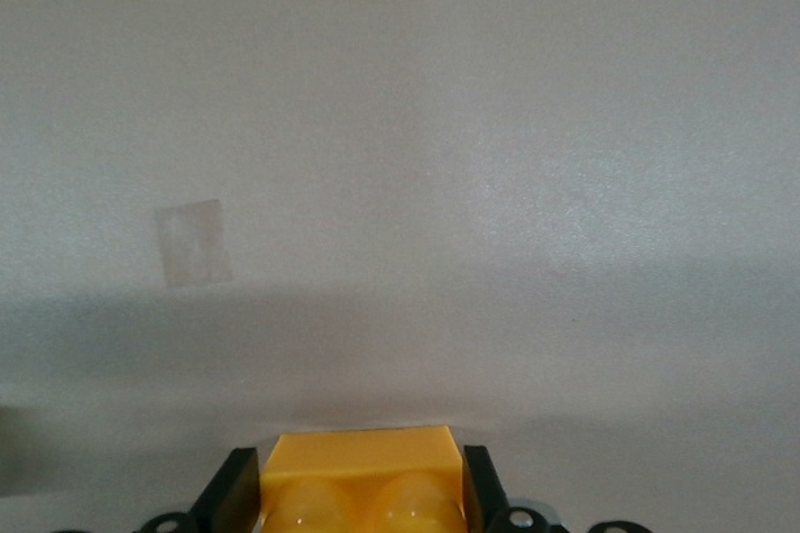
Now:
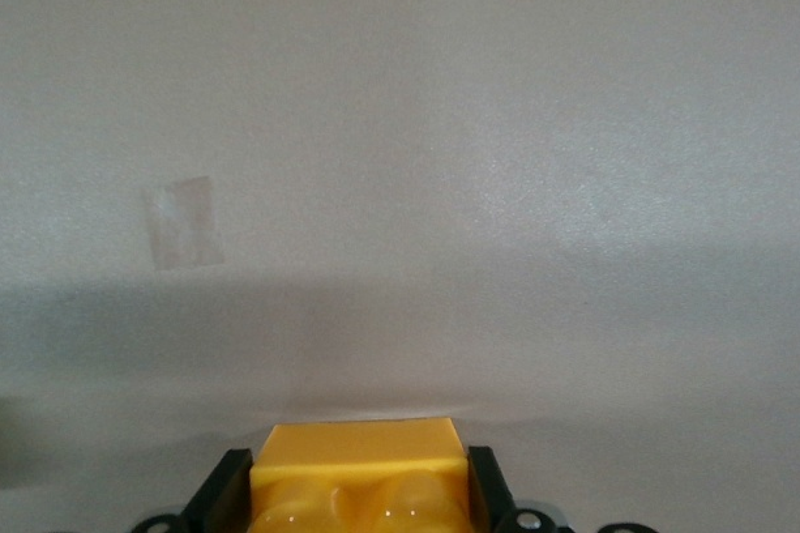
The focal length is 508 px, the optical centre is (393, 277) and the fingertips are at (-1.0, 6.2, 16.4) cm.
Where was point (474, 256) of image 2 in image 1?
[468, 275]
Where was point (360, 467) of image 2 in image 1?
[363, 473]
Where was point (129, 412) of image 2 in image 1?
[140, 421]
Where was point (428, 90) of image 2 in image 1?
[425, 120]
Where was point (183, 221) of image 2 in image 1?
[194, 241]
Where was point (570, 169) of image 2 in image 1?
[559, 193]
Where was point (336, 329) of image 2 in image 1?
[338, 344]
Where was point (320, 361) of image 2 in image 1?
[323, 373]
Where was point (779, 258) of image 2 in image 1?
[757, 278]
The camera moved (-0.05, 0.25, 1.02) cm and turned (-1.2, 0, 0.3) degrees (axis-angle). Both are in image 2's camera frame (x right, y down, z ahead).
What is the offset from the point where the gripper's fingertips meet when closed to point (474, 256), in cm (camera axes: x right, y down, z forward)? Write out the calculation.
Match in image 1: (468, 275)
Lens distortion: small
Without the rotation = (468, 275) rotated by (1.2, 0, -0.3) degrees = (468, 264)
Disparity in y = 264 - 256 = 8 px, too small to triangulate
Depth by eye ≈ 17.7 cm
Right of the camera = (x - centre x) * depth / focal length = (474 - 393) * 17.7 / 508 = 2.8 cm
Down from the camera = (y - centre y) * depth / focal length = (256 - 277) * 17.7 / 508 = -0.7 cm
Offset = (right, down, depth) - fingertips = (2.8, -0.7, 17.7) - (-1.0, 6.2, 16.4) = (3.8, -6.9, 1.3) cm
Would the fingertips close on that exact spot? no
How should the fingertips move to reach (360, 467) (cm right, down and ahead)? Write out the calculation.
Match in image 1: (363, 473)
Lens distortion: small
Without the rotation = (363, 473) rotated by (1.2, 0, -0.3) degrees = (364, 461)
Disparity in y = 461 - 467 = -6 px, too small to triangulate
Depth by eye ≈ 14.2 cm
Right of the camera = (x - centre x) * depth / focal length = (360 - 393) * 14.2 / 508 = -0.9 cm
Down from the camera = (y - centre y) * depth / focal length = (467 - 277) * 14.2 / 508 = 5.3 cm
Offset = (right, down, depth) - fingertips = (-0.9, 5.3, 14.2) - (-1.0, 6.2, 16.4) = (0.1, -0.9, -2.2) cm
Would the fingertips close on that exact spot? maybe
